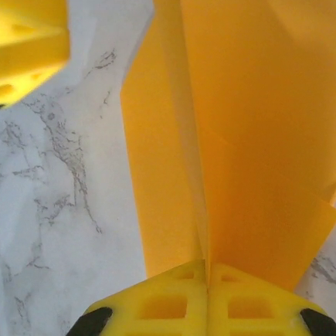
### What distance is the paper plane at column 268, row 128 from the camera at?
approx. 9.3 cm

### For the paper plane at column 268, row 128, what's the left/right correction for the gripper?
right by 1.8 cm

